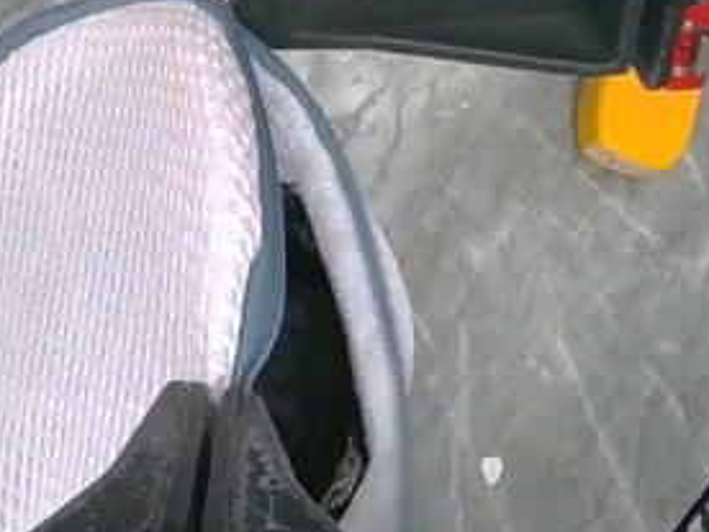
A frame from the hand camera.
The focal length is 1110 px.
Input: Please report how much more distance separates the camera from pixel (656, 371) than from pixel (448, 3). Use centimeters.
Output: 22.5 cm behind.
Input: Calculate the distance from pixel (245, 348) to pixel (656, 371). Use centimeters.
Output: The distance is about 31.3 cm.
Input: Relative to the camera, is pixel (283, 502) nearer than pixel (245, 348)? (yes/no)
Output: yes
Input: Estimate the true distance between pixel (132, 168) and pixel (37, 384). Use centimeters.
Output: Estimated: 4.2 cm.
Input: Report the depth value at pixel (132, 168). Use centimeters.
Output: Roughly 19.5 cm from the viewpoint.
Input: How far is pixel (271, 152) to pixel (448, 3) in centimeters?
Output: Around 6.1 cm.
Input: What's the range from the camera to pixel (37, 384) in centimeters?
Output: About 19.1 cm from the camera.
Input: Depth to pixel (271, 152), please. Use centimeters.
Output: Close to 18.7 cm.
